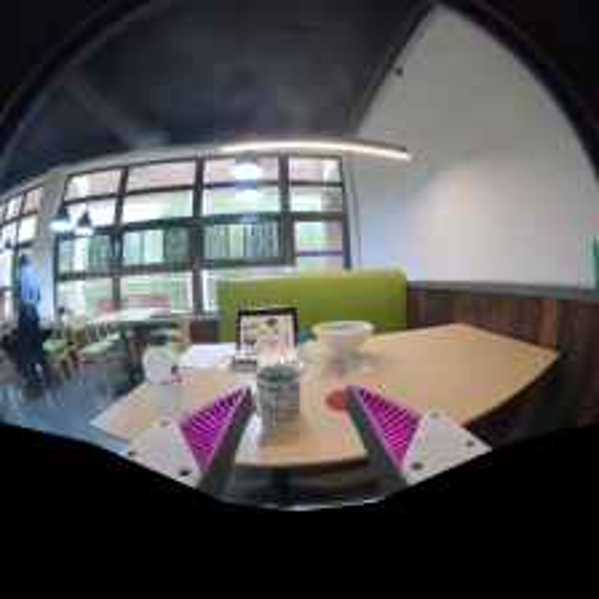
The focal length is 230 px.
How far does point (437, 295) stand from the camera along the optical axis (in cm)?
125.4

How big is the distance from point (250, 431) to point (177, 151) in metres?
3.64

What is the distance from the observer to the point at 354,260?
3492mm

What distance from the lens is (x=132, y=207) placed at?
8.638 feet

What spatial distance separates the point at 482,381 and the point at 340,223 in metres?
3.42

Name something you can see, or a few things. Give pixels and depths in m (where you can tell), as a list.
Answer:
- light wooden table [455,365]: 0.560 m
- white bowl [343,340]: 0.700 m
- patterned black-and-white cup [279,391]: 0.394 m
- white cup [161,365]: 0.311 m
- small red coaster [338,397]: 0.485 m
- person [28,290]

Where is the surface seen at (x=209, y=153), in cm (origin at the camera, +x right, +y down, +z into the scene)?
(-136.8, -217.0, 281.7)

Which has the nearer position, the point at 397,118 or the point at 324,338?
the point at 324,338

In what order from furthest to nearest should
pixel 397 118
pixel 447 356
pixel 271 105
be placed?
pixel 271 105 > pixel 397 118 > pixel 447 356

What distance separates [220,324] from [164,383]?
48.35 inches

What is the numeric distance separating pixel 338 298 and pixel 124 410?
1.40 meters

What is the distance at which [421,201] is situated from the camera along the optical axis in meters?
1.66

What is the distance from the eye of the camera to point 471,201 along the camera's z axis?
106.8 centimetres

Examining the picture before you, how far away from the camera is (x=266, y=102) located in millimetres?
2063

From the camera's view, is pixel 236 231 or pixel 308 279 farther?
pixel 236 231

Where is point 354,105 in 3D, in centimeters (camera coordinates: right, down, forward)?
(67.7, -244.4, 212.3)

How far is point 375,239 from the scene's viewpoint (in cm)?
271.7

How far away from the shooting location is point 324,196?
3.44m
